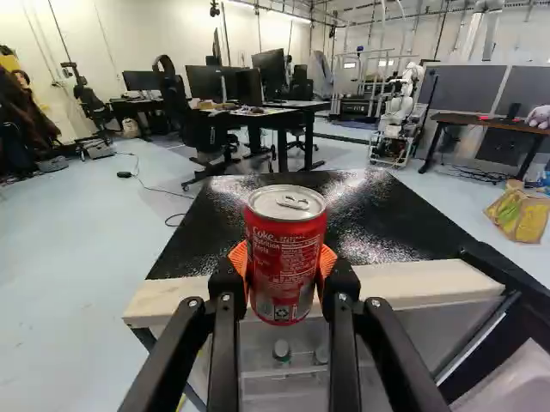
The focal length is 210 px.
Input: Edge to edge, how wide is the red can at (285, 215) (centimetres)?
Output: Roughly 5.3 centimetres.
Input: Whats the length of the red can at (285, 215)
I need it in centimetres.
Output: Roughly 11.6 centimetres.
